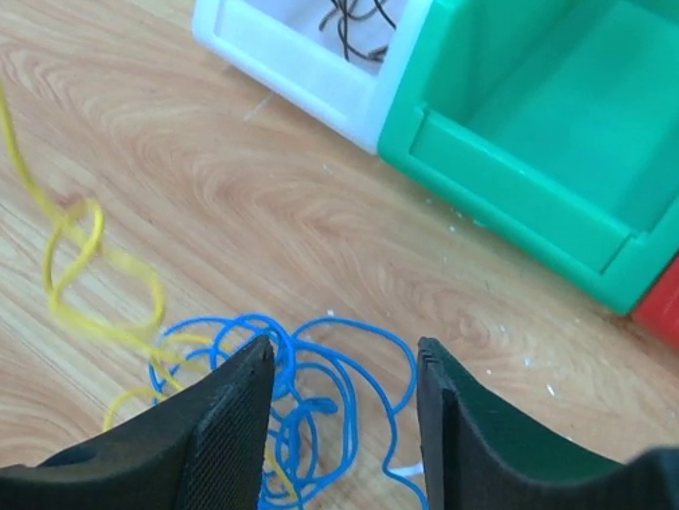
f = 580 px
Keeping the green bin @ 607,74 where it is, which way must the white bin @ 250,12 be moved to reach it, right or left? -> right
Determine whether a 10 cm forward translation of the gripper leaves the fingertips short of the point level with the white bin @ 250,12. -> yes
